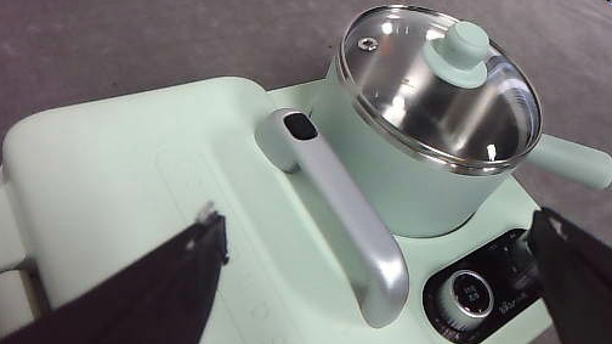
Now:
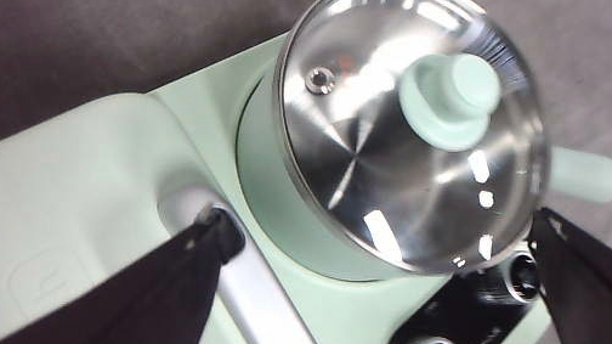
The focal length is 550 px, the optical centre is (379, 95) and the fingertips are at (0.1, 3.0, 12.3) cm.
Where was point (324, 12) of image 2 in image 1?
[369, 18]
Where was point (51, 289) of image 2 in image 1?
[183, 169]
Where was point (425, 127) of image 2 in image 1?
[444, 71]
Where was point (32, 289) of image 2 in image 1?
[170, 167]
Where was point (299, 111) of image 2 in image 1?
[355, 58]
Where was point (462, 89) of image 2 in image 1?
[462, 34]
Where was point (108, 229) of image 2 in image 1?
[220, 141]
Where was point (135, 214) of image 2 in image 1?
[240, 137]
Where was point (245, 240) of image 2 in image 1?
[318, 132]
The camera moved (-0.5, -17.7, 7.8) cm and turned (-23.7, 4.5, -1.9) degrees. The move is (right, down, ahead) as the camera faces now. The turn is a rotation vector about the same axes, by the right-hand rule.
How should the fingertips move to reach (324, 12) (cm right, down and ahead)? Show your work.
Same point in image 1: (369, 18)
Lens distortion: small
Without the rotation = (369, 18) rotated by (23.7, -4.5, 1.9) degrees = (327, -247)
Disparity in y = -247 − 12 = -259 px
Pixels from centre = -247 − 95 = -342 px
Depth = (focal length × move down − pixels from centre × move ahead) ÷ disparity = (550 × (-17.7) − (-342) × 7.8) ÷ (-259) = (-9735 − (-2667.6)) ÷ (-259) = -7067.4 ÷ (-259) = 27.3 cm
Right of the camera = (x − centre x) × depth ÷ focal length = (324 − 379) × 27.3 ÷ 550 = -2.7 cm
Down from the camera = (y − centre y) × depth ÷ focal length = (12 − 95) × 27.3 ÷ 550 = -4.1 cm
Offset = (right, down, depth) − fingertips = (-2.7, -4.1, 27.3) − (0.1, 3.0, 12.3) = (-2.8, -7.1, 15.0) cm
Between the fingers? no
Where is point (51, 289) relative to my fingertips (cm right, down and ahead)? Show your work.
Same point in image 1: (183, 169)
Lens distortion: small
Without the rotation = (183, 169) rotated by (23.7, -4.5, 1.9) degrees = (126, -73)
Disparity in y = -73 − 289 = -362 px
Pixels from centre = -73 − 95 = -168 px
Depth = (focal length × move down − pixels from centre × move ahead) ÷ disparity = (550 × (-17.7) − (-168) × 7.8) ÷ (-362) = (-9735 − (-1310.4)) ÷ (-362) = -8424.6 ÷ (-362) = 23.3 cm
Right of the camera = (x − centre x) × depth ÷ focal length = (51 − 379) × 23.3 ÷ 550 = -13.9 cm
Down from the camera = (y − centre y) × depth ÷ focal length = (289 − 95) × 23.3 ÷ 550 = 8.2 cm
Offset = (right, down, depth) − fingertips = (-13.9, 8.2, 23.3) − (0.1, 3.0, 12.3) = (-14.0, 5.2, 11.0) cm
Between the fingers? no
